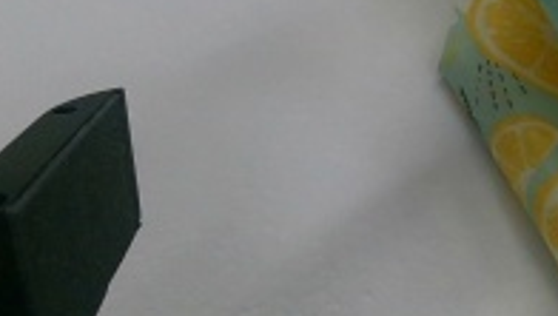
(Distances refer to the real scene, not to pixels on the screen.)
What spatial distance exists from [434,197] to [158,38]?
0.10 m

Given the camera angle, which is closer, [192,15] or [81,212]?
[81,212]

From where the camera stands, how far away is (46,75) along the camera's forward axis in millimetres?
190

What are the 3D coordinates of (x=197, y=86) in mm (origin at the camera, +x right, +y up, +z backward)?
(-24, 22, -188)

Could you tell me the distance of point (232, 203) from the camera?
0.549ft

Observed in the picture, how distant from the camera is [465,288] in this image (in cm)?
15.5

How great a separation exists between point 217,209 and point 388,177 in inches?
1.88

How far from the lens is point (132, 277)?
6.18 inches

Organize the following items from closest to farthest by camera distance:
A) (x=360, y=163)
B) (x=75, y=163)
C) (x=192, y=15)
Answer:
(x=75, y=163) → (x=360, y=163) → (x=192, y=15)

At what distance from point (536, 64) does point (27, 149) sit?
13.8cm

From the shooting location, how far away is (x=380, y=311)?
15.2 cm

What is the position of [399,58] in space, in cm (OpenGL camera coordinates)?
(3.9, 3.2, -19.4)

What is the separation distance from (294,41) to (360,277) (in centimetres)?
8.0

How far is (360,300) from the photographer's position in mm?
154

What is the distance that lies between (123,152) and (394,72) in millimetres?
112

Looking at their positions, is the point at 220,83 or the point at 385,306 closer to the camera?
the point at 385,306

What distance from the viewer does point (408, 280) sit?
15.6cm

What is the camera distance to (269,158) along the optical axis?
175 millimetres

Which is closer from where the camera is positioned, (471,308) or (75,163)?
(75,163)

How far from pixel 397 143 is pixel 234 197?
4.9 cm

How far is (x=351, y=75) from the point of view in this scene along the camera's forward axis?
0.19 m

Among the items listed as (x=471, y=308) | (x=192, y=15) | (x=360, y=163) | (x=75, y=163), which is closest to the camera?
(x=75, y=163)

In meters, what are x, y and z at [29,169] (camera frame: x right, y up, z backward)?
(-0.032, -0.001, -0.080)
